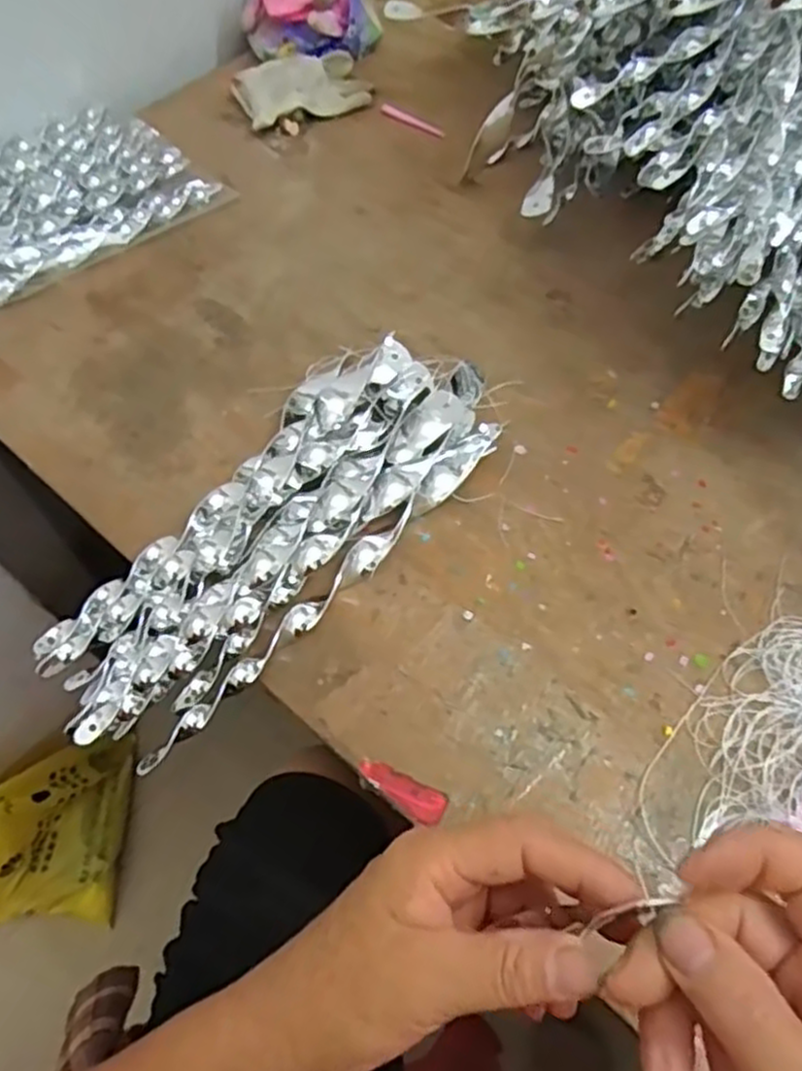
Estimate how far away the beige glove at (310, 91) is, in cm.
72.5
